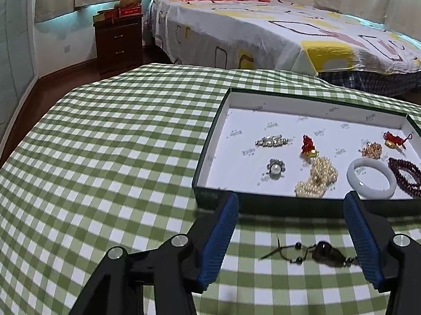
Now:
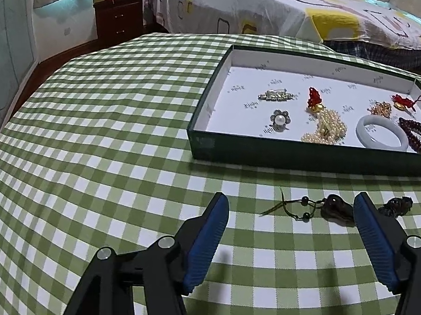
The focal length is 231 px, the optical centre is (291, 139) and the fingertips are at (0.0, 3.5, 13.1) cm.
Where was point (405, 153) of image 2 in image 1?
[390, 200]
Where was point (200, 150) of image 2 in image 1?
[203, 199]
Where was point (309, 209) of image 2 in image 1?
[302, 253]
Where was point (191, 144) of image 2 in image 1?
[195, 193]
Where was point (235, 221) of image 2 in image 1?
[238, 265]
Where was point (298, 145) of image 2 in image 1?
[292, 199]
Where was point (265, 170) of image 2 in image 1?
[263, 218]
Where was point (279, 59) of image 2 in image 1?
[275, 102]
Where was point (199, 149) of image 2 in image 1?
[203, 198]
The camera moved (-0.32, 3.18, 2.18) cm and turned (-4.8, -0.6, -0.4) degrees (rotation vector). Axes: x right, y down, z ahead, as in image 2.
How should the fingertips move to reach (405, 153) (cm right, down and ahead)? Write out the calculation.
In image 1: (390, 200)
Lens distortion: too large to triangulate
Depth by eye: about 19.7 cm
Right of the camera: about 10.6 cm
Down from the camera: about 1.3 cm
From the fingertips = (right, down, depth) - fingertips = (10.6, 1.3, 19.7) - (0.0, 3.5, 13.1) = (10.6, -2.2, 6.6) cm
Is that point where the fingertips would close? no
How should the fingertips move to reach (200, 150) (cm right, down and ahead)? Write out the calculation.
In image 1: (203, 199)
Lens distortion: too large to triangulate
Depth by eye: about 18.6 cm
Right of the camera: about -7.8 cm
Down from the camera: about 1.0 cm
From the fingertips = (right, down, depth) - fingertips = (-7.8, 1.0, 18.6) - (0.0, 3.5, 13.1) = (-7.8, -2.5, 5.5) cm
Is that point where the fingertips would close? no
